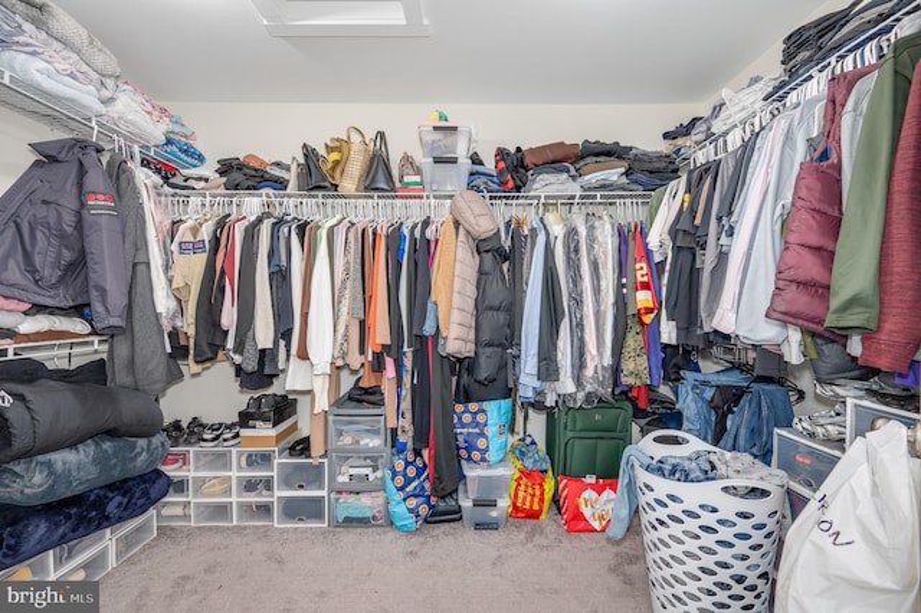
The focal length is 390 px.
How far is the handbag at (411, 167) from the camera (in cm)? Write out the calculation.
Edge pixels: (405, 151), (405, 187)
Actual size ≈ 22.3 cm
Size in the image = 187 - 151 = 36 px
Depth = focal length · actual size / size in the image = 390 · 22.3 / 36 = 241.6 cm
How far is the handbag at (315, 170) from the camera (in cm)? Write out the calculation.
Edge pixels: (307, 143), (307, 191)
Actual size ≈ 29.1 cm
Size in the image = 191 - 143 = 48 px
Depth = focal length · actual size / size in the image = 390 · 29.1 / 48 = 236.4 cm
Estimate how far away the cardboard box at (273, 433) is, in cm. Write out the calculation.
Edge pixels: (239, 443), (298, 428)
Actual size ≈ 34.9 cm
Size in the image = √((298 - 239)² + (443 - 428)²) = 61 px
Depth = focal length · actual size / size in the image = 390 · 34.9 / 61 = 223.1 cm
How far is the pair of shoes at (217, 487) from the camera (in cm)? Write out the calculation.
Edge pixels: (200, 488), (231, 487)
Actual size ≈ 18.3 cm
Size in the image = √((231 - 200)² + (488 - 487)²) = 31 px
Depth = focal length · actual size / size in the image = 390 · 18.3 / 31 = 230.2 cm
